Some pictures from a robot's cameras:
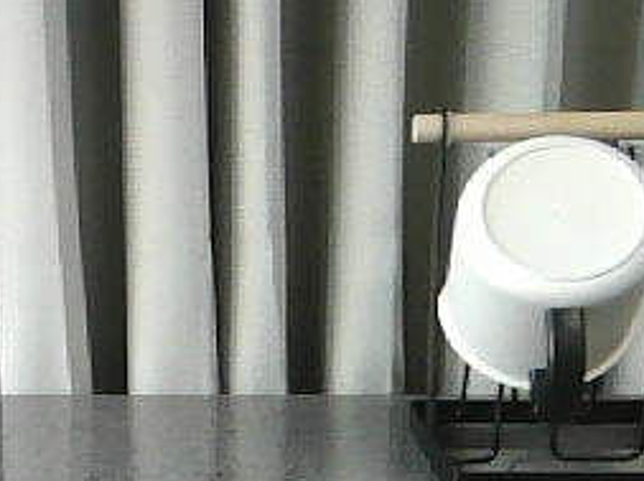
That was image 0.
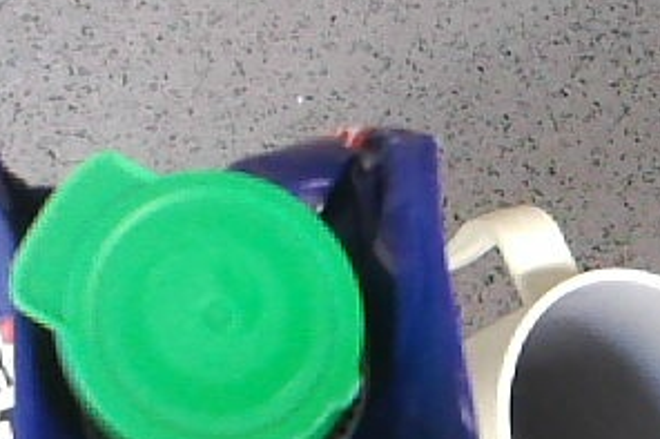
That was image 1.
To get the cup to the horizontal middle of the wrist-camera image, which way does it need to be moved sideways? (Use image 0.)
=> left
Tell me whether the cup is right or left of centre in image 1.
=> right
